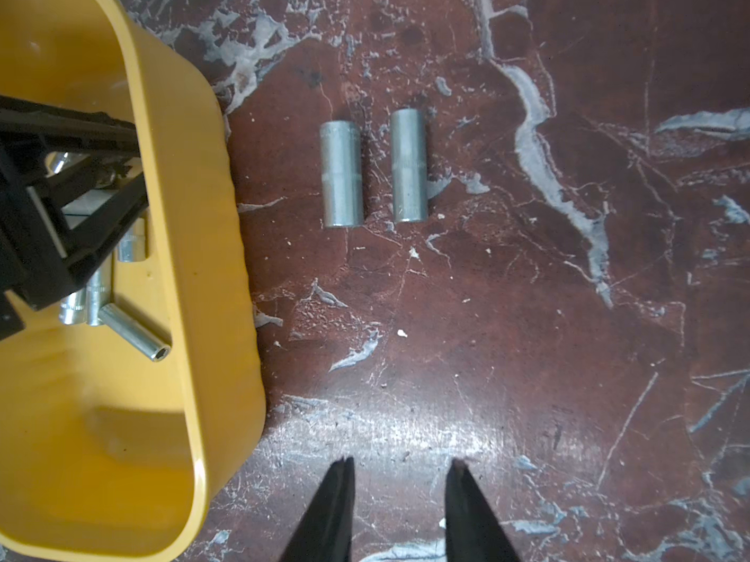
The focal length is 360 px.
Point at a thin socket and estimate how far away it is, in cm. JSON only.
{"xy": [338, 133], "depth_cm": 17.0}
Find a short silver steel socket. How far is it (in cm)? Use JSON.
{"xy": [116, 318], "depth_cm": 21.9}
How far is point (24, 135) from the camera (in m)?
0.13
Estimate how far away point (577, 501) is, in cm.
17.8
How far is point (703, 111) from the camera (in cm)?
15.0
